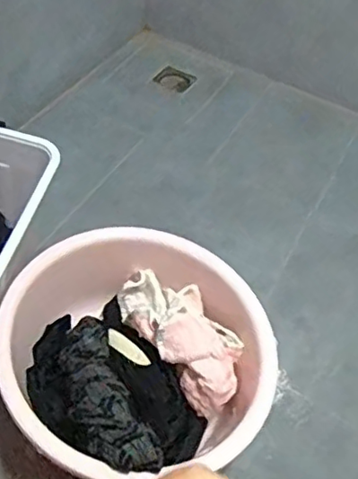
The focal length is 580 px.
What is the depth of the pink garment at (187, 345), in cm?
90.0
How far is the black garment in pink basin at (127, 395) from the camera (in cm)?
84.4
